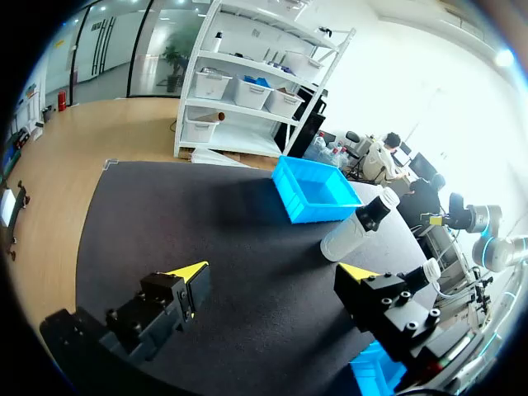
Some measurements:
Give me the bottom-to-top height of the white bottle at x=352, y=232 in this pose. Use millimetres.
Its top is 193 millimetres up.

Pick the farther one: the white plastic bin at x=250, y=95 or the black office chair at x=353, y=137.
The black office chair is deeper.

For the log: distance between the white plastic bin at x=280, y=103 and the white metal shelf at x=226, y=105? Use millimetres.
I'd say 457 millimetres.

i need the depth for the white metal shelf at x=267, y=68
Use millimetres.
Close to 1053 millimetres.

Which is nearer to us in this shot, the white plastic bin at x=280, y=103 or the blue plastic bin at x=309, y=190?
Should be the blue plastic bin.

